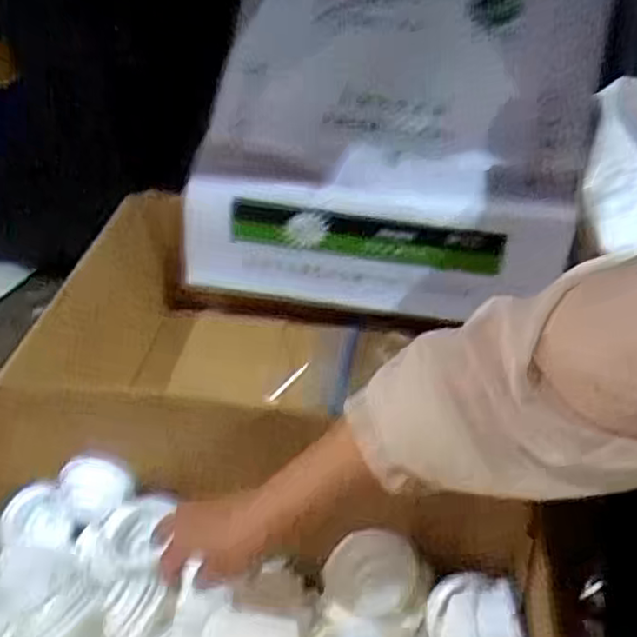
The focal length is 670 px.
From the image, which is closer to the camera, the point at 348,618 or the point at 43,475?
the point at 348,618

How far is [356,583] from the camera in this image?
61.1 cm

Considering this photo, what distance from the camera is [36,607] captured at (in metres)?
0.680

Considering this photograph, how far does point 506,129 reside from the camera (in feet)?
3.262

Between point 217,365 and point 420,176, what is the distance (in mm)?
471

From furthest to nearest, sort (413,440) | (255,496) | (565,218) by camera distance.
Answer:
(565,218), (255,496), (413,440)

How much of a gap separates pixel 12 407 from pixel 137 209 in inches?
16.36

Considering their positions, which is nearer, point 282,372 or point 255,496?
point 255,496

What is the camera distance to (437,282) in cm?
103.3

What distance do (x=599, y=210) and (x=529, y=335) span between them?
1.495 feet

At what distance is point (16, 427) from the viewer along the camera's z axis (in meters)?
0.732

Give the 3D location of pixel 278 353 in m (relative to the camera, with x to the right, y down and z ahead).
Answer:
(-0.069, 0.060, 1.163)

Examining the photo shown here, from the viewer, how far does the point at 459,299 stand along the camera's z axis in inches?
41.30

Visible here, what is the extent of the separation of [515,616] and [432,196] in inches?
26.64

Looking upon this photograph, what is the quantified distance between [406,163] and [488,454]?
2.289 feet

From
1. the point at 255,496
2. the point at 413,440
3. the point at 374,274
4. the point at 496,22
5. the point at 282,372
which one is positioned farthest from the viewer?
the point at 496,22

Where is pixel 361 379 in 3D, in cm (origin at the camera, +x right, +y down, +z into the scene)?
(7.2, 10.3, 113.5)

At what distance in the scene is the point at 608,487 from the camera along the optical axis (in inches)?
15.08

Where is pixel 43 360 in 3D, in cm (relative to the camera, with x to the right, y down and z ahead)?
(-44.4, 6.7, 108.8)

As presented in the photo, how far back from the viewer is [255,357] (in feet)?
3.803

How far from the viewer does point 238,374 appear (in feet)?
3.834

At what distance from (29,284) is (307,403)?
0.683 metres

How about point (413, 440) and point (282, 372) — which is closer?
point (413, 440)
